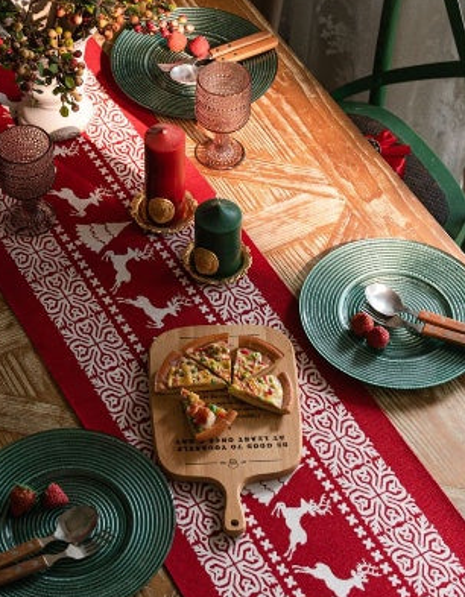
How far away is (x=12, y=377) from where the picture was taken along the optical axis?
1.57 m

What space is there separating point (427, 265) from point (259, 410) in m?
0.35

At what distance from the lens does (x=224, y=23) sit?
80.8 inches

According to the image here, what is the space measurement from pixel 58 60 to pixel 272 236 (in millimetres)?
394

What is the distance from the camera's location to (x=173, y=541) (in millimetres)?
1418

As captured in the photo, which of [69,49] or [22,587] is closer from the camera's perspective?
[22,587]

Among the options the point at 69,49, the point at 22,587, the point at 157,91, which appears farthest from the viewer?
the point at 157,91

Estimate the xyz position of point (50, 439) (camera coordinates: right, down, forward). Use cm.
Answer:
(-23, 18, 148)

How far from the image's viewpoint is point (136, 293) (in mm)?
1679

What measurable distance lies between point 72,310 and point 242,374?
27 cm

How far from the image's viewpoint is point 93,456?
1.48m

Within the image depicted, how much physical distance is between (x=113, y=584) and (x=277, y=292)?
51 centimetres

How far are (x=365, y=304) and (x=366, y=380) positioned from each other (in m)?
0.14

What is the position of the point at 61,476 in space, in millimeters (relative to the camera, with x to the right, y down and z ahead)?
(-209, 218, 1462)

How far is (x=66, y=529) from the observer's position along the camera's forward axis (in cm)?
141

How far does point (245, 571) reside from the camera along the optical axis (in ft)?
4.57

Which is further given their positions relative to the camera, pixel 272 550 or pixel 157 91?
pixel 157 91

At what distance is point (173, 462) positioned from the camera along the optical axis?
1.47 meters

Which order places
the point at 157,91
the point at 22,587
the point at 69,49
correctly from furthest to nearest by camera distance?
the point at 157,91 > the point at 69,49 > the point at 22,587

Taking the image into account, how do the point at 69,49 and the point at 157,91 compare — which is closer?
the point at 69,49

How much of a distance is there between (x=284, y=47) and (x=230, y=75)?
222 mm

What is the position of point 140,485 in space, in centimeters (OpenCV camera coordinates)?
(-11, 23, 145)

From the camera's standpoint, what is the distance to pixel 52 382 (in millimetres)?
1570
